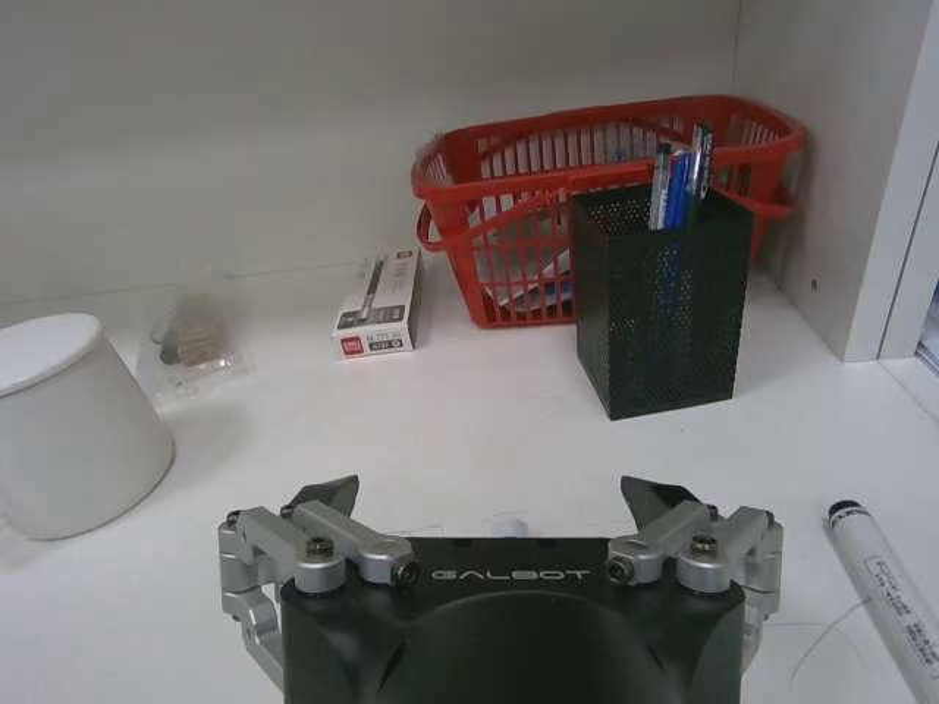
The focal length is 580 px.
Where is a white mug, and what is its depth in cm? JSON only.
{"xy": [65, 426], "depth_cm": 29.0}
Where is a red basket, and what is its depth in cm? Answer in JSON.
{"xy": [594, 175], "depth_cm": 33.1}
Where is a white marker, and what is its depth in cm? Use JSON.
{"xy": [886, 593], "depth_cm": 20.7}
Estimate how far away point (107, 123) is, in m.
0.527
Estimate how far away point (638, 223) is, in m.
0.339
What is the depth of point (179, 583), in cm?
27.5
